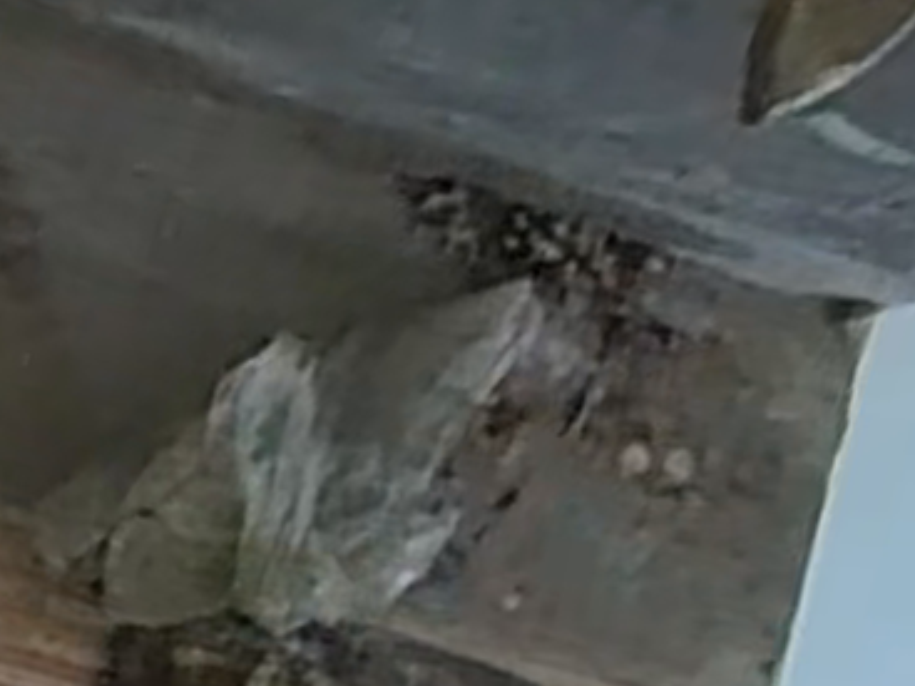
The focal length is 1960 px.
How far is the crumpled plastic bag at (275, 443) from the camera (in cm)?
50.1
